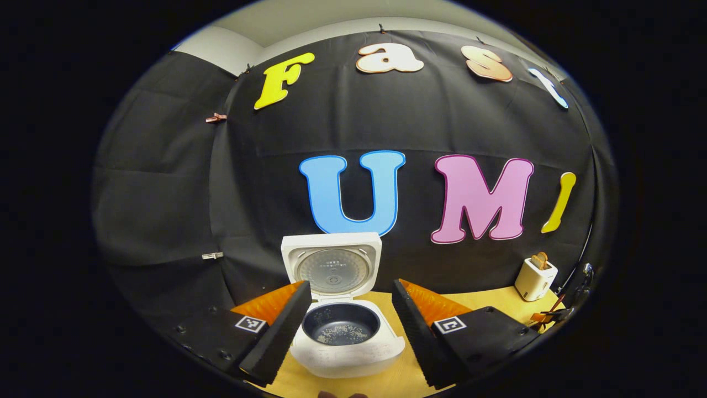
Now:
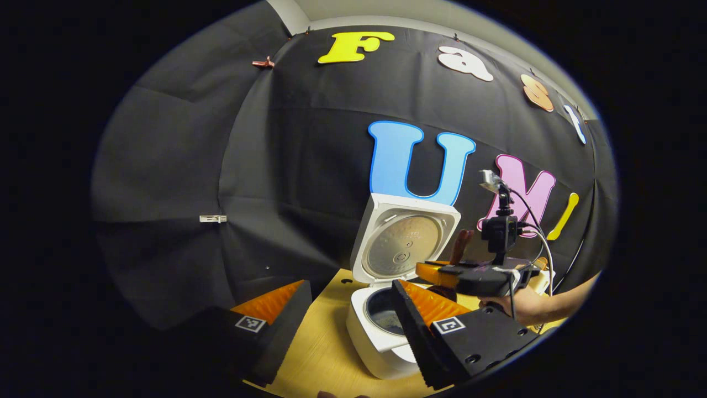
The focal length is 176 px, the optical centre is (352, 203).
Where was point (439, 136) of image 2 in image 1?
[362, 158]
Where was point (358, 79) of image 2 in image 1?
[286, 119]
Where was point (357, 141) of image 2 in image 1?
[295, 181]
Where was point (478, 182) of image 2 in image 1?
[420, 194]
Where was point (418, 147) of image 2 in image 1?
[345, 175]
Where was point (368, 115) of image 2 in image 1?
[297, 155]
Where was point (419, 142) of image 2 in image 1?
[344, 171]
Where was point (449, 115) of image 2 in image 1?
[371, 131]
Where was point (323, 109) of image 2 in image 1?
[265, 157]
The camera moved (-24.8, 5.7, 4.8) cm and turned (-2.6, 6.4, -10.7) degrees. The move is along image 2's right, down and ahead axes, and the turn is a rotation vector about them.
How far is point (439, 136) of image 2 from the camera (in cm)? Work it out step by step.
Match in image 1: (362, 158)
Lens distortion: too large to triangulate
Estimated depth ≈ 43.3 cm
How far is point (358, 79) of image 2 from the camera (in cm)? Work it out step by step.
Match in image 1: (286, 119)
Lens distortion: too large to triangulate
Estimated depth ≈ 44.5 cm
